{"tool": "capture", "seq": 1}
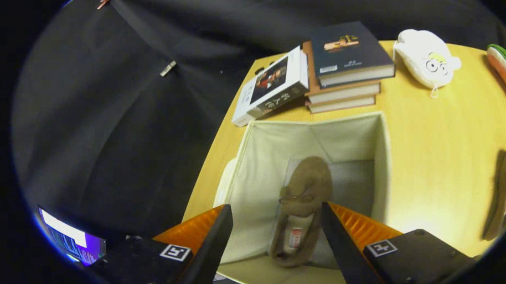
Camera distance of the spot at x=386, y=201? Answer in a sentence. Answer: The estimated depth of the spot at x=386, y=201 from the camera is 12.3 cm.
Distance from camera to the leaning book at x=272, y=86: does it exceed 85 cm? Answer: No
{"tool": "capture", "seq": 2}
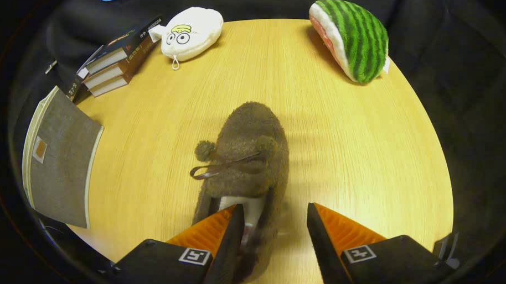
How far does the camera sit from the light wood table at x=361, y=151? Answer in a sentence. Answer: The camera depth at the light wood table at x=361, y=151 is 22.8 cm.
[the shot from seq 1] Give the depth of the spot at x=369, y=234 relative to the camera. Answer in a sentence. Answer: The spot at x=369, y=234 has a depth from the camera of 7.9 cm.
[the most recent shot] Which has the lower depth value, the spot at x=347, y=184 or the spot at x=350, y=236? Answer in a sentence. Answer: Comparing the spot at x=347, y=184 with the spot at x=350, y=236, the nearer to the camera is the spot at x=350, y=236.
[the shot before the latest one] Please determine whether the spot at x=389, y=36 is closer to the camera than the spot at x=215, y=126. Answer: Yes
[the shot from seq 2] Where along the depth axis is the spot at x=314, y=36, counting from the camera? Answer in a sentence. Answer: In camera coordinates, the spot at x=314, y=36 has a depth of 40.0 cm.
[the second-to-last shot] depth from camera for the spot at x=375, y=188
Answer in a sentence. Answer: The distance between the lens and the spot at x=375, y=188 is 24.5 cm.
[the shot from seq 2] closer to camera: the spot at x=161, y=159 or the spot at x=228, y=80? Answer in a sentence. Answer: Comparing the spot at x=161, y=159 with the spot at x=228, y=80, the nearer to the camera is the spot at x=161, y=159.
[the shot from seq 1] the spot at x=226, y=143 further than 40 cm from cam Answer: Yes
